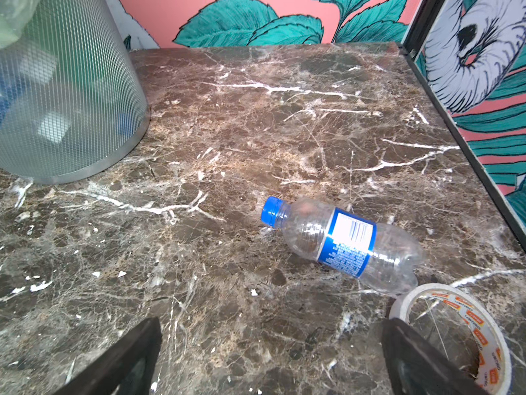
### how far is the tape roll off the gripper centerline, left or right?
[1] left by 195 mm
[2] right by 195 mm
[2] right by 195 mm

### Along the line the hand is pointing, how far ahead of the fingertips does the bottle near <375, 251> lie?
[1] 194 mm
[2] 99 mm
[2] 99 mm

### What's the lateral misalignment of the blue cap relative to the jaws?
right by 4 mm

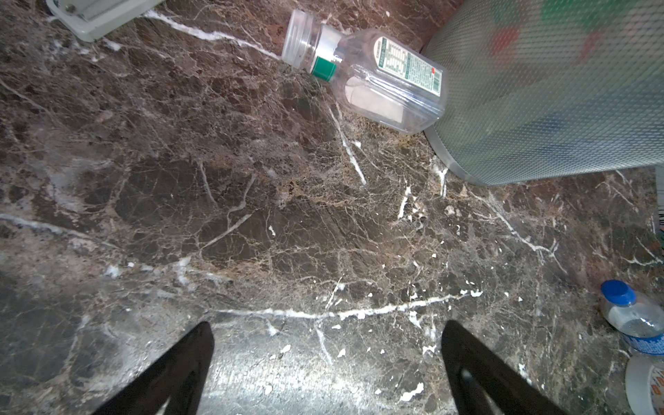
### how far is the green-and-white label near <399, 62> off the gripper centerline, left or right?
[1] right by 71 mm
[2] left by 71 mm
[1] right by 71 mm

### Along the line the hand is pointing, how far ahead of the fingertips does the white container near <386, 82> lie?
[1] 306 mm
[2] 554 mm
[3] 169 mm
[3] 169 mm

### What's the lateral misalignment of the white container near <386, 82> relative to the jaws?
[1] right by 58 mm
[2] left by 58 mm
[1] right by 58 mm

